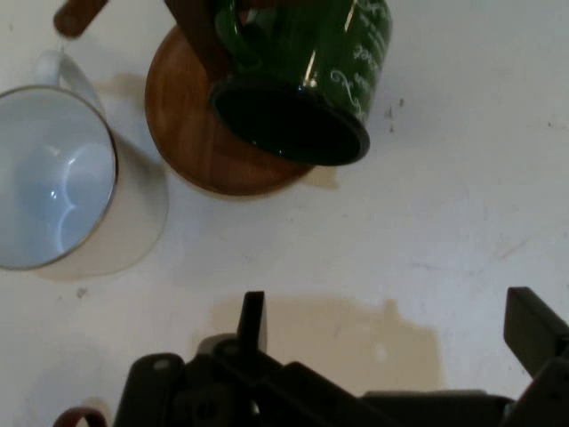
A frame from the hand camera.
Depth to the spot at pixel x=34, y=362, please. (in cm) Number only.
39.3
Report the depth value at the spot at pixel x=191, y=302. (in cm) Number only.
38.5
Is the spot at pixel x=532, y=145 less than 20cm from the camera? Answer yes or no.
no
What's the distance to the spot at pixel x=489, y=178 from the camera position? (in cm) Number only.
37.0
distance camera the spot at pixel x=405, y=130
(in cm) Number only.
38.4
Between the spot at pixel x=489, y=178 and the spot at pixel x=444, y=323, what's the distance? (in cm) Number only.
10.3
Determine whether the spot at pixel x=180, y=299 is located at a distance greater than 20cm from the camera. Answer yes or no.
yes
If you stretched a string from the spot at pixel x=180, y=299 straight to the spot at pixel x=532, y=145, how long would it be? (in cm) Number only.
26.6
